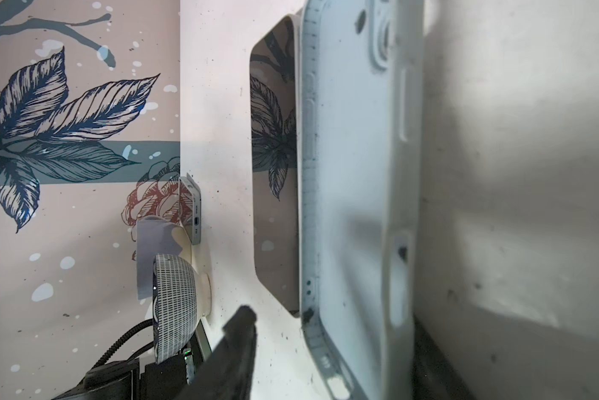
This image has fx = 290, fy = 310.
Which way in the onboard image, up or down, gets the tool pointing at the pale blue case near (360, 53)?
up
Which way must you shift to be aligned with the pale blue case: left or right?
right
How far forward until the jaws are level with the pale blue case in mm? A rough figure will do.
43 millimeters
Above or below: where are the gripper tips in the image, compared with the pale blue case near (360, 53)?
below
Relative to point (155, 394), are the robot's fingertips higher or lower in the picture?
higher
